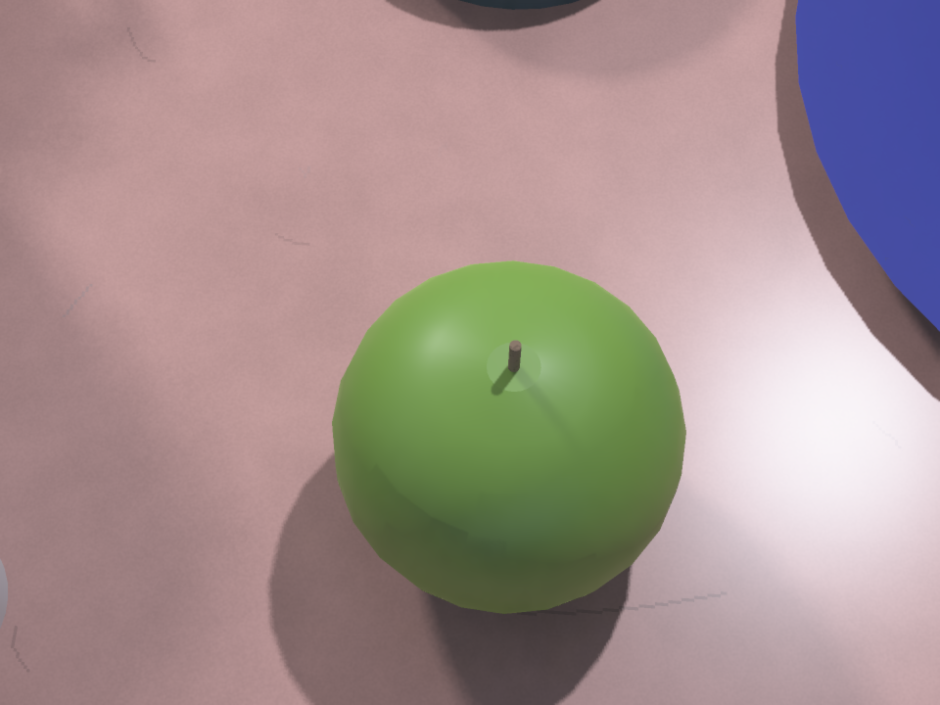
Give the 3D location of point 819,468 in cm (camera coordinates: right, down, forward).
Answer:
(8.6, 2.9, 45.9)

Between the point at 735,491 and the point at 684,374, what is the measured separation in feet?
0.11

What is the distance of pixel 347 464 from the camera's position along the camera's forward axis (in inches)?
15.97

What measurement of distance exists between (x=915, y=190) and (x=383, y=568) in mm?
168

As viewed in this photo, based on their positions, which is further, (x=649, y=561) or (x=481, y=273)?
(x=649, y=561)

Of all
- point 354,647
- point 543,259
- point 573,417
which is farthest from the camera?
point 543,259

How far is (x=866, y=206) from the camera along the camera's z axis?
1.558 ft

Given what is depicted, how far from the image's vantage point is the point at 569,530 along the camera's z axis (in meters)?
0.39

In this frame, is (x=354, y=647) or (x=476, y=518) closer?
(x=476, y=518)

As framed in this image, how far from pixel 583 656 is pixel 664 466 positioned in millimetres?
61

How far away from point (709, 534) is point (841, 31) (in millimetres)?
145

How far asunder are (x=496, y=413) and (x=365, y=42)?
16.4 cm

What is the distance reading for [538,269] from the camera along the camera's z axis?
0.41m

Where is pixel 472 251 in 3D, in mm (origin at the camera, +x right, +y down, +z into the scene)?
(1, -26, 485)

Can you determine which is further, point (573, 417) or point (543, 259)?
point (543, 259)

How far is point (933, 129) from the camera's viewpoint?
49.1 cm

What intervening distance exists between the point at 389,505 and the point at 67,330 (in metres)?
0.12

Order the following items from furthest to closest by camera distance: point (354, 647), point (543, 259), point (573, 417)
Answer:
point (543, 259)
point (354, 647)
point (573, 417)

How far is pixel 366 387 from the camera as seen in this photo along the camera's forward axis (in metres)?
0.40

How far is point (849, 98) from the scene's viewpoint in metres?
0.49

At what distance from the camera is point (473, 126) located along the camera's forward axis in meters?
0.50

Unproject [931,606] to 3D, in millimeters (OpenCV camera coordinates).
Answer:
(110, 61, 444)

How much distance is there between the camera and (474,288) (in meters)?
0.40
